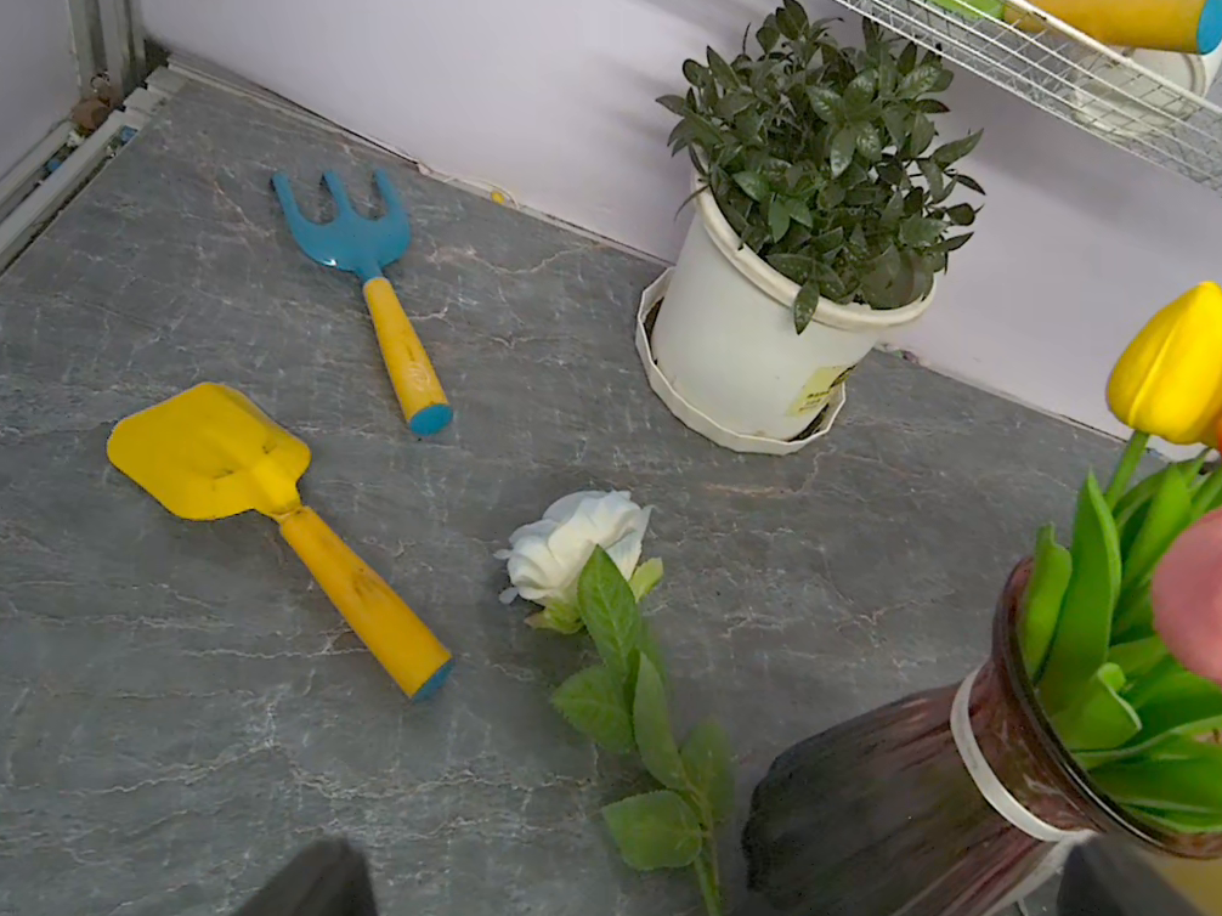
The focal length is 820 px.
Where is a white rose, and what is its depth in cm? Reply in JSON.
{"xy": [589, 522], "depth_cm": 41.0}
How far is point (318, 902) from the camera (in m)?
0.084
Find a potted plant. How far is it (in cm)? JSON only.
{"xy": [825, 233], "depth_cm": 46.0}
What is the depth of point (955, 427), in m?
0.679
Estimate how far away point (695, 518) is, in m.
0.519
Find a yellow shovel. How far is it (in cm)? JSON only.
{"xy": [201, 451], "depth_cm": 39.5}
